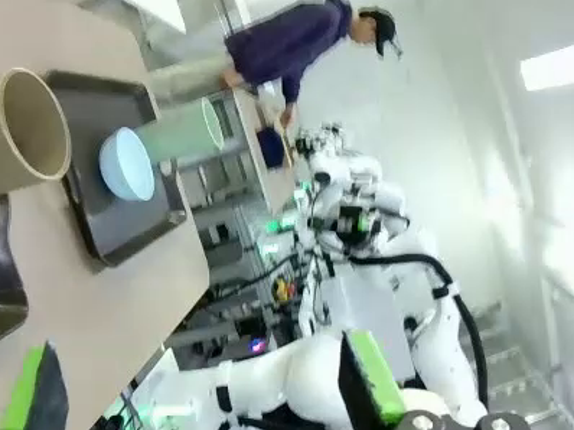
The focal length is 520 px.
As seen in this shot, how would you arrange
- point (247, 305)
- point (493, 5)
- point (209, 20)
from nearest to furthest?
point (247, 305), point (493, 5), point (209, 20)

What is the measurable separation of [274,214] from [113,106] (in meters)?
1.86

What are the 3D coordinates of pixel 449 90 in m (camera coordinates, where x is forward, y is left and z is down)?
(4.979, -1.639, -1.224)

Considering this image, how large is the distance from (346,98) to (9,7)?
15.615ft

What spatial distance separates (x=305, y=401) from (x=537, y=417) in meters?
4.23

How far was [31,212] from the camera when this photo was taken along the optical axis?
571mm

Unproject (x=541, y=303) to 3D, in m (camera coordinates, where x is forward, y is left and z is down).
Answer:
(4.188, -2.231, 0.791)

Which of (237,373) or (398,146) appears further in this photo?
(398,146)

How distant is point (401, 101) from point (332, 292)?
288.8 centimetres

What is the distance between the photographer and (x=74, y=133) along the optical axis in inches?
28.04

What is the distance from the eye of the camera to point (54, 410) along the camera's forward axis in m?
0.12

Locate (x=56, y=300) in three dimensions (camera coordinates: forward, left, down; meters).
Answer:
(0.578, 0.272, 0.105)

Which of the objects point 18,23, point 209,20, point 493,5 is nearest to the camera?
point 18,23

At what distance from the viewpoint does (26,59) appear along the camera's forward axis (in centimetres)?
63.5

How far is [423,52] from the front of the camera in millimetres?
4935

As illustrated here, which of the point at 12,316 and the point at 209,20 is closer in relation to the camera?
the point at 12,316

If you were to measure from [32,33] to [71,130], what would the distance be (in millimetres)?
156

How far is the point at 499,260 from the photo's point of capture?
512.5 centimetres

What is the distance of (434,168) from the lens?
5.18 meters

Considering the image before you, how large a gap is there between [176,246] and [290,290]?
1.73 meters

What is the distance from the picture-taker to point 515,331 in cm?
513.2

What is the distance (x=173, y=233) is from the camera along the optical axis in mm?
1015

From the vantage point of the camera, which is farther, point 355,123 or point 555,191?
point 355,123
